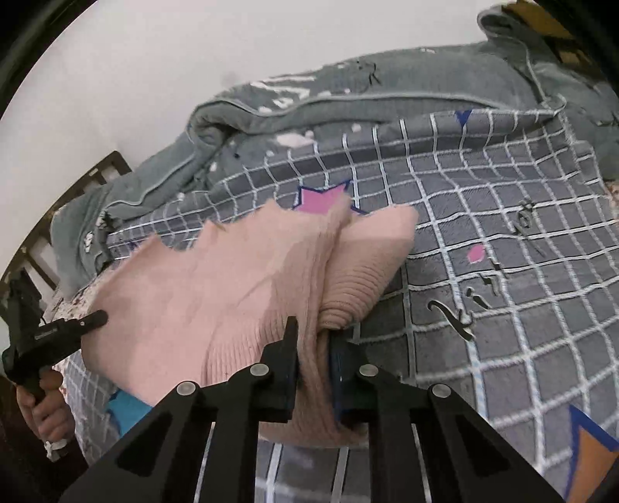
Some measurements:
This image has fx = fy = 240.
- Could you check which is nearer to the camera, pixel (x=384, y=351) or pixel (x=288, y=406)?
- Pixel (x=288, y=406)
- Can you tell if pixel (x=459, y=329) is closer to the camera than pixel (x=362, y=395)? Yes or no?
- No
- Tell me the distance from the camera to pixel (x=264, y=173). A rough figure will do.
- Roughly 363 mm
- Please determine how far apart pixel (x=384, y=351) and pixel (x=310, y=329) are. A rough figure will do.
- Roughly 75 mm
- depth of pixel (x=414, y=76)
A rough figure will do.
- Roughly 268 mm
- Let me know the depth of pixel (x=310, y=329). A rough figure will do.
- Roughly 108 mm
